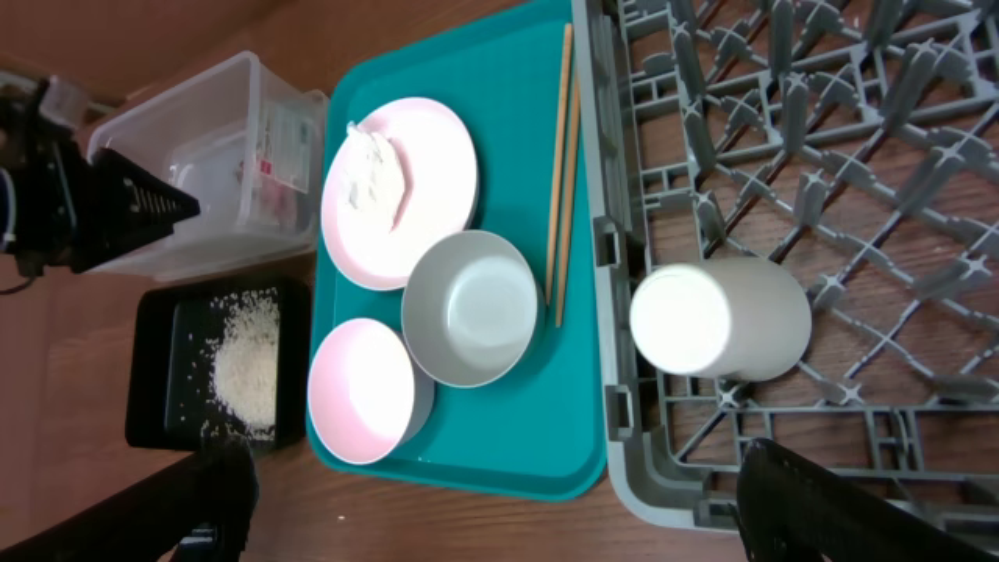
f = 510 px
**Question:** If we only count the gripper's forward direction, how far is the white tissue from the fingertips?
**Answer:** Something like 42.0 centimeters.

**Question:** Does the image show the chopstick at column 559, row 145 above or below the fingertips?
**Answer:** The chopstick at column 559, row 145 appears above the fingertips in the image.

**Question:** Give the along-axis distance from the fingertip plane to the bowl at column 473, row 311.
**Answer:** Approximately 30.9 centimeters.

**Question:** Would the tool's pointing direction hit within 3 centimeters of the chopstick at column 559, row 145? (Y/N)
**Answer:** N

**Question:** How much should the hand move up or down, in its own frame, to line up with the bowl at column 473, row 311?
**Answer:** Move 13.3 centimeters down.

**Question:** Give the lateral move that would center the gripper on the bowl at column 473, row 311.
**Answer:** I'd say 2.0 centimeters left.

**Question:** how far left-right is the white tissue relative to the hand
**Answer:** My estimate is 11.9 centimeters left.

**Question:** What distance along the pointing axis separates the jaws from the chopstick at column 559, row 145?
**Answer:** About 35.0 centimeters, forward only.

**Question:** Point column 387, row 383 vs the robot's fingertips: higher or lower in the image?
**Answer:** Point column 387, row 383 is higher in the image.

